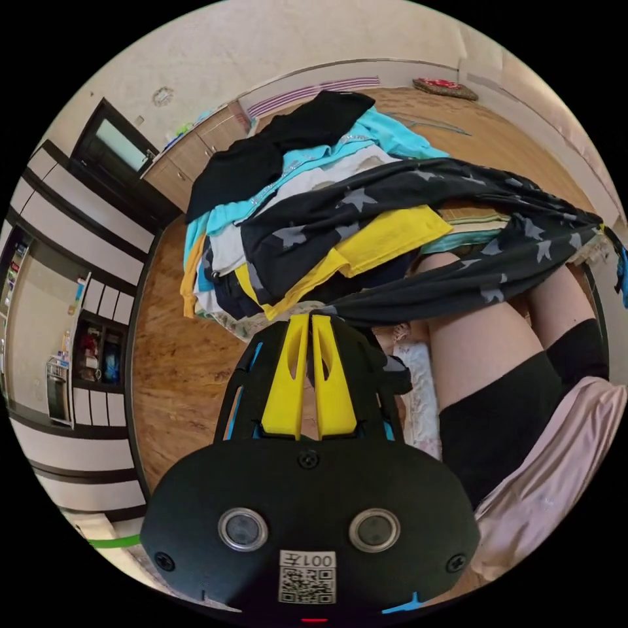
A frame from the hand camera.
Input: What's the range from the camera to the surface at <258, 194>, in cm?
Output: Approx. 37.3 cm.
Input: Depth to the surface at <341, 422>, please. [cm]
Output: Approx. 6.3 cm.
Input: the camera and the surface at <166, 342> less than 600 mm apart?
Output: No.
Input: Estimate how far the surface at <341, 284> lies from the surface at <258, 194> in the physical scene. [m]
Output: Approx. 0.300 m.
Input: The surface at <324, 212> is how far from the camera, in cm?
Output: Approx. 29.3 cm.
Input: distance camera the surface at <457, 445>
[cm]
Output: Approx. 16.8 cm.
